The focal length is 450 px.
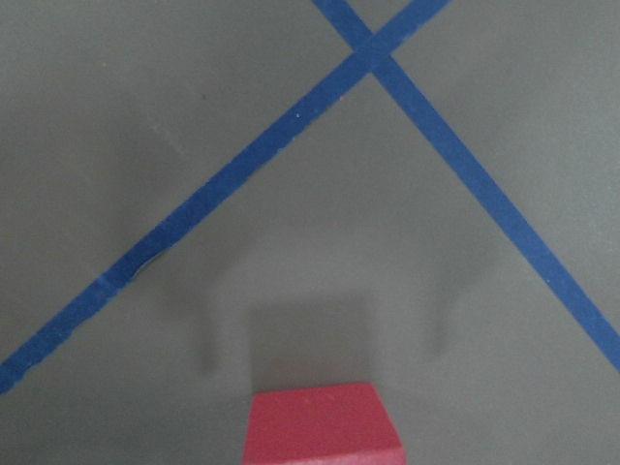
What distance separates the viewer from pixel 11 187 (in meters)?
0.175

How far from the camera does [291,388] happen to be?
187 millimetres

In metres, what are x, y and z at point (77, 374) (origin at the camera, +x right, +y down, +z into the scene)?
(-0.094, 0.057, 0.182)

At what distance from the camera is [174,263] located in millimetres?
180

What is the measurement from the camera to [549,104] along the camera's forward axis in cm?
18.0

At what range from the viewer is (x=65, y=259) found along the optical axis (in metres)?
0.179

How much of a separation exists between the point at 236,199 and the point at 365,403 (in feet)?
0.308

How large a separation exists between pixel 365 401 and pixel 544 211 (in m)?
0.106

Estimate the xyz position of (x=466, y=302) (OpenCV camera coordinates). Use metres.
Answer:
(0.064, 0.028, 0.185)

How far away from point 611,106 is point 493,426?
5.58 inches

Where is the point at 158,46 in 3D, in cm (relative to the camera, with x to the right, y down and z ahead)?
(-5.8, -7.3, 17.3)

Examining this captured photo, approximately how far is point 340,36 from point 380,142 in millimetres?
44

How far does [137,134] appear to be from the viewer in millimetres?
175

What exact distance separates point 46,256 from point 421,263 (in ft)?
0.493

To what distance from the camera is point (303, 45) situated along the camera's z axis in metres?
0.175

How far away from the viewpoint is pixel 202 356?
183 mm

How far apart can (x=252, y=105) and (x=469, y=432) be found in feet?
0.535

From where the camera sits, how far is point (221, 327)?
0.598 ft
